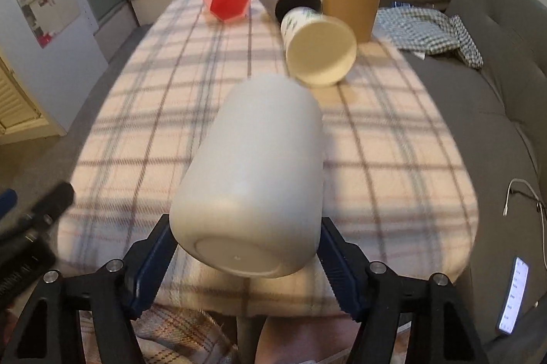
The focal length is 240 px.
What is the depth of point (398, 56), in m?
0.255
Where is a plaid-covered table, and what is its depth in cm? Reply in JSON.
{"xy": [177, 83], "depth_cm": 25.7}
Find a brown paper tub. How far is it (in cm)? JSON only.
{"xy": [351, 2], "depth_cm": 22.4}
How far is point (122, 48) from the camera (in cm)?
145.8
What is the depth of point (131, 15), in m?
1.554
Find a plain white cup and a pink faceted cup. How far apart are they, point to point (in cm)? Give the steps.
Plain white cup: pixel (254, 176), depth ≈ 8.7 cm
Pink faceted cup: pixel (228, 0), depth ≈ 30.9 cm
Difference in the image plane ≈ 25.1 cm
Depth difference = 30.9 − 8.7 = 22.2 cm
Total distance = √(difference in the image plane² + depth difference²) = √(25.1² + 22.2²) = 33.5 cm
